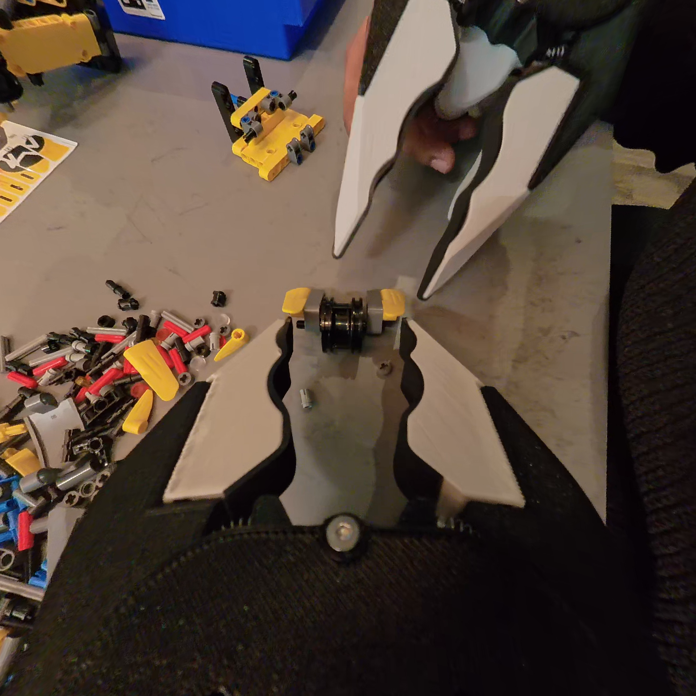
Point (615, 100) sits 0.209 m from the camera.
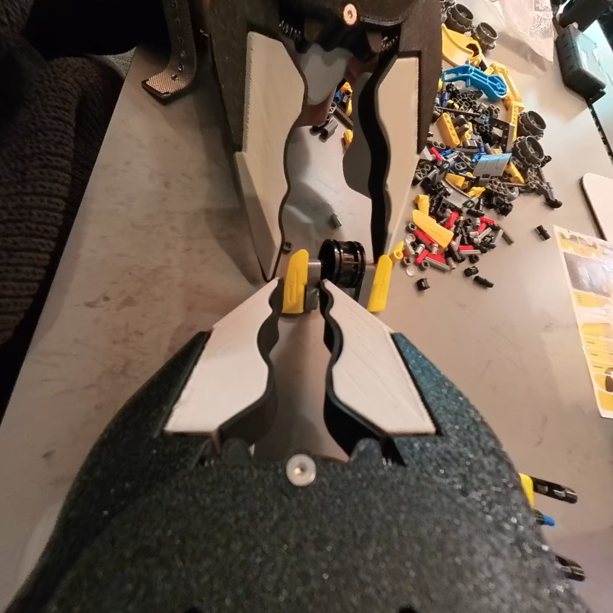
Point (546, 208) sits 0.284 m from the camera.
